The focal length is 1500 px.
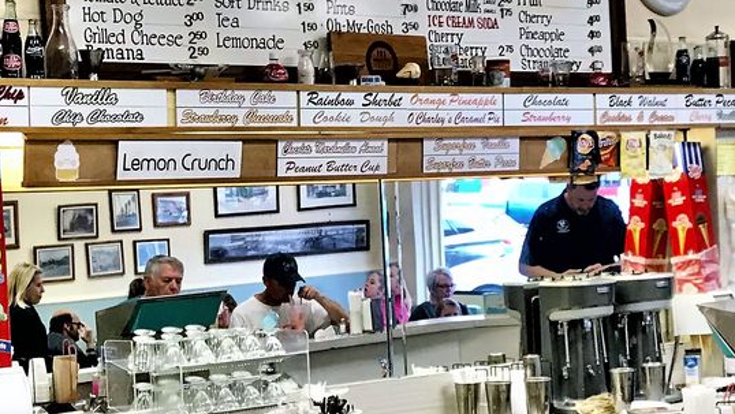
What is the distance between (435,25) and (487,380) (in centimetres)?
161

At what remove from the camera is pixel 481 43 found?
6.63m

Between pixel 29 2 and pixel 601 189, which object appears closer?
pixel 29 2

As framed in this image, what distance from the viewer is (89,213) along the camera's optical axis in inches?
224

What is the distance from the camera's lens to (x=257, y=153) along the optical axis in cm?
594

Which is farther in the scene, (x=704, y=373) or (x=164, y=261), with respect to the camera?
(x=704, y=373)

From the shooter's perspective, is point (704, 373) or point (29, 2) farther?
point (704, 373)

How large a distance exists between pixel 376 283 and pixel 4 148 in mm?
1698

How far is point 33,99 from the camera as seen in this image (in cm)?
529

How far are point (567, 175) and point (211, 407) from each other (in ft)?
8.05

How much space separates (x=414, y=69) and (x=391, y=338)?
1.12 metres

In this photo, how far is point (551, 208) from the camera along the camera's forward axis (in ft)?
23.2

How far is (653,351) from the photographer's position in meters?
6.61

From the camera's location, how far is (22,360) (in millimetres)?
5455

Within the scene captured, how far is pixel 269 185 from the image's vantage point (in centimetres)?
607

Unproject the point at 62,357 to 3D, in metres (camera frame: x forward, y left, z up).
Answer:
(5.46, 1.08, -0.54)

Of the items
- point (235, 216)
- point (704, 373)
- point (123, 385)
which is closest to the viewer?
point (123, 385)

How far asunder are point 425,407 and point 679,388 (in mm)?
1172

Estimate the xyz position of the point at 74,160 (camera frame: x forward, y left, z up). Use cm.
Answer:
(548, 104, 16)

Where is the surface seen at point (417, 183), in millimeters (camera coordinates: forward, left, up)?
(6554, -219, 101)

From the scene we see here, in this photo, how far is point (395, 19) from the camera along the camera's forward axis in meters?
6.39

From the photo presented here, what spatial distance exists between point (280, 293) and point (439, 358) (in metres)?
0.75

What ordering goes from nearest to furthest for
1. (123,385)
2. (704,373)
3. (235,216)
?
(123,385) → (235,216) → (704,373)
